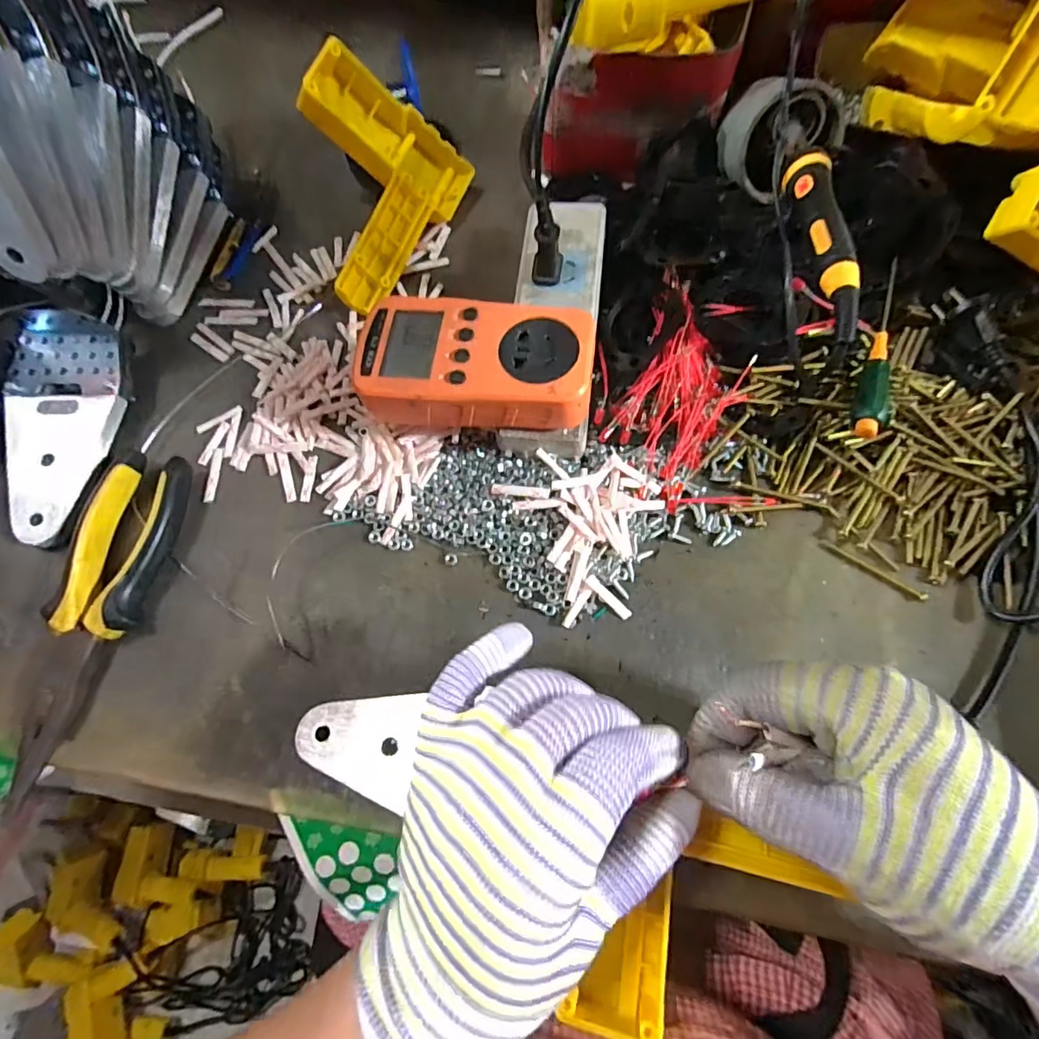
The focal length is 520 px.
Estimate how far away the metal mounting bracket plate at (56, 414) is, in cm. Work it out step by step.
Edges: (87, 314), (20, 543)
Actual span parallel to the image plane ≈ 14.7 cm
Span in pixels = √((87 − 20)² + (543 − 314)²) = 239 px
Depth = focal length × actual span / span in pixels = 520 × 14.7 / 239 = 32.0 cm
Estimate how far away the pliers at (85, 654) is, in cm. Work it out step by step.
Edges: (152, 473), (14, 815)
Actual span parallel to the image plane ≈ 20.1 cm
Span in pixels = √((152 − 14)² + (815 − 473)²) = 369 px
Depth = focal length × actual span / span in pixels = 520 × 20.1 / 369 = 28.3 cm
